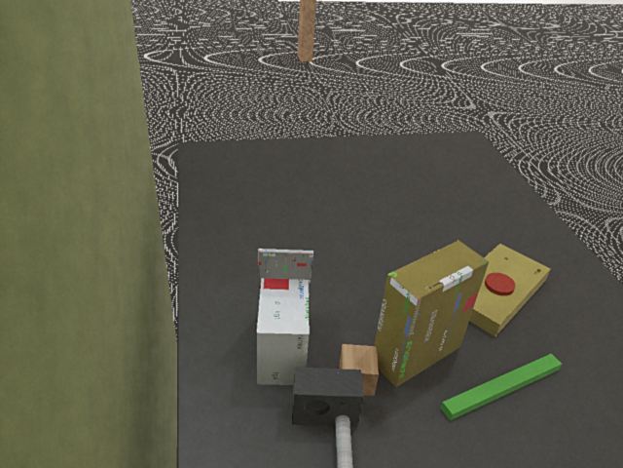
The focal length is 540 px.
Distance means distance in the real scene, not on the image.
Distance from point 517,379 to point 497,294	13.6 cm
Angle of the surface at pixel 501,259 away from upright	89 deg
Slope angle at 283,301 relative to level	0 deg
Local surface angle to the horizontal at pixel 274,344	90 deg
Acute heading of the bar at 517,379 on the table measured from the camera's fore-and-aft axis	61 deg
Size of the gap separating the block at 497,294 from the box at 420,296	4.3 cm
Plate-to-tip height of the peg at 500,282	0.7 cm
